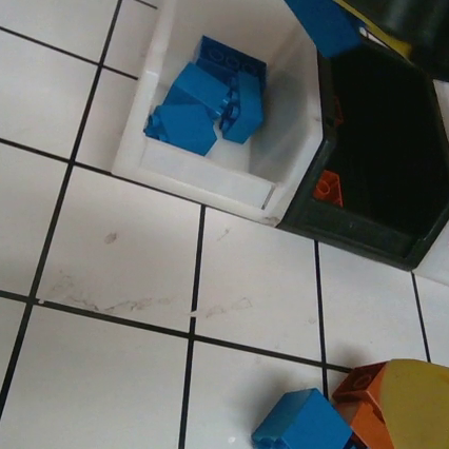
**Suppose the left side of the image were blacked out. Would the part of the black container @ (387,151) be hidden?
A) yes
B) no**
B) no

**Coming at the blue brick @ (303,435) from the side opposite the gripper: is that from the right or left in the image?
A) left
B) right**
B) right

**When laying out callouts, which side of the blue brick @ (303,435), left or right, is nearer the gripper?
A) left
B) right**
A) left

